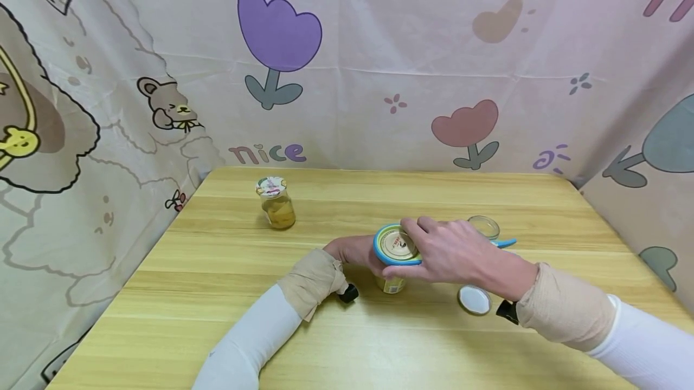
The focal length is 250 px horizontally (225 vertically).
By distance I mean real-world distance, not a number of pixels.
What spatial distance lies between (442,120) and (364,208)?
0.950 ft

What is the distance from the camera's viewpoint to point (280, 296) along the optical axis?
0.36 metres

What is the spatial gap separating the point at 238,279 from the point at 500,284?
1.415 ft

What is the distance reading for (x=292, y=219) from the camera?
551mm

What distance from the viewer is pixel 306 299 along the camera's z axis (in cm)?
37.5

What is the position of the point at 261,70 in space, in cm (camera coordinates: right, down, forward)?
(-18.2, -27.1, 49.5)

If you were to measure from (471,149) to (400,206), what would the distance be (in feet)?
0.85

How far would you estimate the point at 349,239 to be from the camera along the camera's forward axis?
425 millimetres

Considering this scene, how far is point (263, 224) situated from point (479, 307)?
0.47 meters

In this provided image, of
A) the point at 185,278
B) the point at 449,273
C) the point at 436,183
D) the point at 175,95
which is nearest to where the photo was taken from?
the point at 449,273

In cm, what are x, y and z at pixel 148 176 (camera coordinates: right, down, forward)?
(-41.1, -3.9, 50.2)

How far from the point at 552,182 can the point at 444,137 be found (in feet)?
1.13

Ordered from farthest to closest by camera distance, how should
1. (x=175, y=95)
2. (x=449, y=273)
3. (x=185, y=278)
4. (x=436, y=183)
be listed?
(x=436, y=183)
(x=175, y=95)
(x=185, y=278)
(x=449, y=273)

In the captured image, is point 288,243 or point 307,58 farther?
point 288,243

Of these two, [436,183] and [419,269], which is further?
[436,183]

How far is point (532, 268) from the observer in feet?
0.96

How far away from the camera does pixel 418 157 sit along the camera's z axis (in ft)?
2.20

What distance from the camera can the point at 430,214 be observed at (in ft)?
1.91

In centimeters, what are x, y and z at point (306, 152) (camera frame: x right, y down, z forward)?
(-12.7, -12.4, 67.9)

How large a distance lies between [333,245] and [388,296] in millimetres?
141

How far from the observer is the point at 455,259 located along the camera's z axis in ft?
1.03

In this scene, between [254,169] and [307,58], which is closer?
[307,58]

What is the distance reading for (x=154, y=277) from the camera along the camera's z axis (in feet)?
1.53
